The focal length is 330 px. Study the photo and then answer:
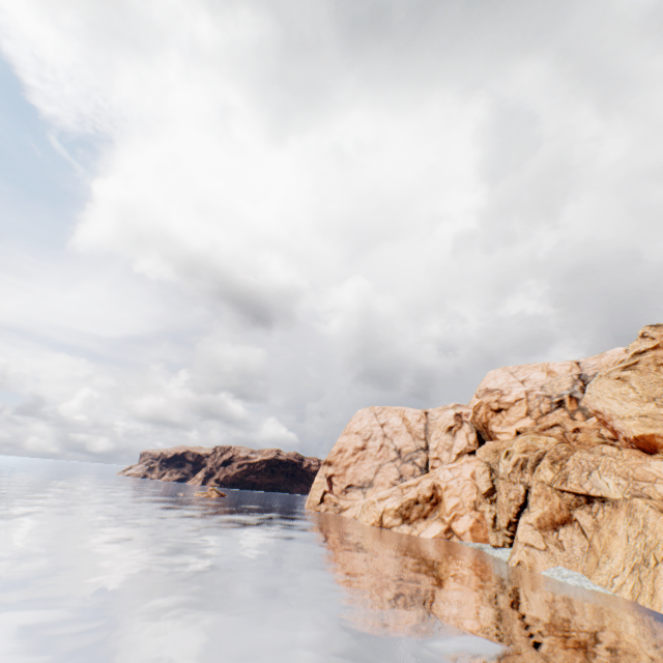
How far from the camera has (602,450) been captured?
41.5 meters

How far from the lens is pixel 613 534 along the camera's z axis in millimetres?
32375

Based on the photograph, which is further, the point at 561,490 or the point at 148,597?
the point at 561,490

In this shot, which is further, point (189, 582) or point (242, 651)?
point (189, 582)

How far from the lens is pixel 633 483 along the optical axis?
35.8m

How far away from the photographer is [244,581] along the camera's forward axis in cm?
2291

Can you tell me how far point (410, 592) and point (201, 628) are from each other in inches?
595

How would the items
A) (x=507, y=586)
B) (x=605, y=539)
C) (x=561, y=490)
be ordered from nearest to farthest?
(x=507, y=586) < (x=605, y=539) < (x=561, y=490)

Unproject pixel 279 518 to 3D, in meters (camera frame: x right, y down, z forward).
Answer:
(-8.82, 31.53, 55.91)

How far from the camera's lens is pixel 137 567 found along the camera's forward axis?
23.9m

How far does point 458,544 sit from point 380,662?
127 feet

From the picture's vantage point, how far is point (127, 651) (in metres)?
13.4

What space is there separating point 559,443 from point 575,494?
9.10 meters

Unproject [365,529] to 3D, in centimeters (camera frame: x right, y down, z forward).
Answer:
(528, 3114, 5203)

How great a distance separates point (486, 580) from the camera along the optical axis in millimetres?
28766

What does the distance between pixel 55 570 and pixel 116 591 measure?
6.28 metres

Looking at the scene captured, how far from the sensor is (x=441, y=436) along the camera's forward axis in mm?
71750

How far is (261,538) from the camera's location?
3822 centimetres

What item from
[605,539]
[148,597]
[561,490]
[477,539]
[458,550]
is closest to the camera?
[148,597]

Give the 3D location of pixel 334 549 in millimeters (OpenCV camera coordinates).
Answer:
(279, 23496, 35719)

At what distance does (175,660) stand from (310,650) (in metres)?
5.61

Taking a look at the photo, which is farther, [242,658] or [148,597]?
[148,597]

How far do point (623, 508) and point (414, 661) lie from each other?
3285cm
